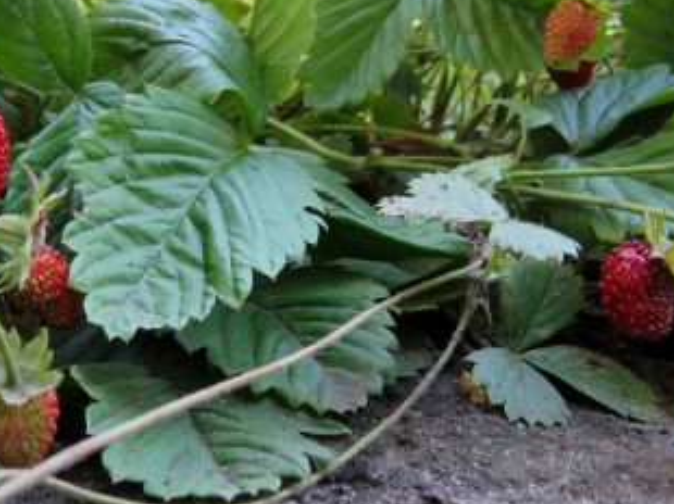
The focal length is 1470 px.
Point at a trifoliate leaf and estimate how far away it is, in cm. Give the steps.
Position in the image: (201, 437)
Endpoints: (88, 413), (327, 457)
Span in pixels = sqrt((327 - 88)**2 + (457 - 413)**2) = 243 px
Physical span ~ 3.5 cm
Depth = focal length * physical span / span in pixels = 1470 * 3.5 / 243 = 21.2 cm
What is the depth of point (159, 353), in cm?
23.9
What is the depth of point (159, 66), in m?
0.263
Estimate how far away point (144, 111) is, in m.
0.242
